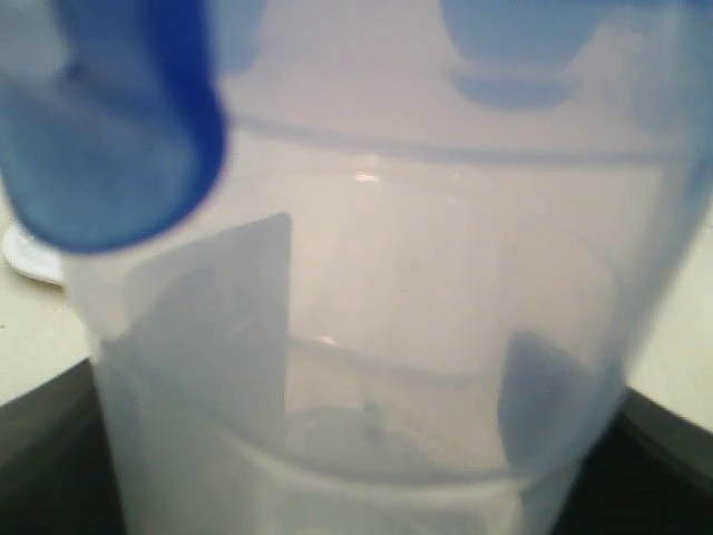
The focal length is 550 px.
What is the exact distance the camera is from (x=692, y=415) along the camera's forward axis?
247 millimetres

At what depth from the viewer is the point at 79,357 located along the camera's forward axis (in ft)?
0.80

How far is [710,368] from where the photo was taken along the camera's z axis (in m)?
0.27

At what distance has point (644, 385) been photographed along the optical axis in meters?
0.26

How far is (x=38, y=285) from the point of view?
271 mm

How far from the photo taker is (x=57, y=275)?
271 mm

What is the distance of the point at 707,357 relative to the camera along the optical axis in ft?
0.91

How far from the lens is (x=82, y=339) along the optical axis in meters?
0.25

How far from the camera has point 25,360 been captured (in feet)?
0.78
